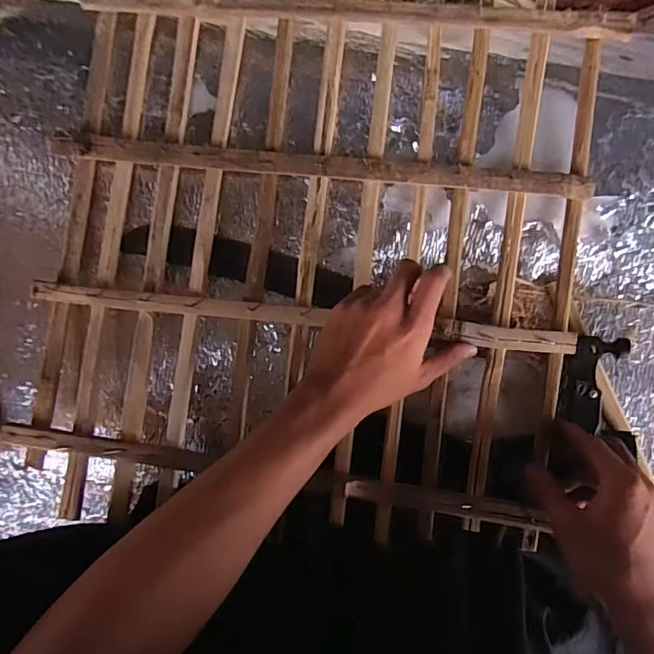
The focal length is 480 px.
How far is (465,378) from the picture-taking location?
0.461m

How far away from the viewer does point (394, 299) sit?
0.376 metres

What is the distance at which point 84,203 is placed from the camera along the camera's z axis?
0.532 metres

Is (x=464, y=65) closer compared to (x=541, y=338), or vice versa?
(x=541, y=338)

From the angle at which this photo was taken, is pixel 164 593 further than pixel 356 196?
No

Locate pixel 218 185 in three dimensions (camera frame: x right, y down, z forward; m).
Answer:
(-0.102, -0.134, 0.504)

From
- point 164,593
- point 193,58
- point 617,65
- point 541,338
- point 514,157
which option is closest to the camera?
point 164,593

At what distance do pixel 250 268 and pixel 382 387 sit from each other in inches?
7.39

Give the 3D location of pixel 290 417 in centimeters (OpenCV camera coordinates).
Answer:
(-2.5, 6.9, 35.4)

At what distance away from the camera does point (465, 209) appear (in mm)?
453

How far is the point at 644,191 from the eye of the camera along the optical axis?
1.459 ft

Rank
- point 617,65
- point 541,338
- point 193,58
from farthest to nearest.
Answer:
point 617,65
point 193,58
point 541,338

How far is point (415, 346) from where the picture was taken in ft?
1.212

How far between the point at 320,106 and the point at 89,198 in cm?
25.0

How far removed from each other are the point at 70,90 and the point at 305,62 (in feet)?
0.805

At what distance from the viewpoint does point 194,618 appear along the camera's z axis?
0.296 metres

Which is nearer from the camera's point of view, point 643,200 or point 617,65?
point 643,200

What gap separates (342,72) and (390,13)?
68mm

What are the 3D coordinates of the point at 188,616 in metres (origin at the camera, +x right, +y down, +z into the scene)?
(-0.085, 0.181, 0.293)

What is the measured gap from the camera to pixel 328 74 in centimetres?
50.0

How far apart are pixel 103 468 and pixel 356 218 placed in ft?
1.216

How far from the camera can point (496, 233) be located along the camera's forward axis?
467 mm

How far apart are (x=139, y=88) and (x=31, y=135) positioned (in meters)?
0.125
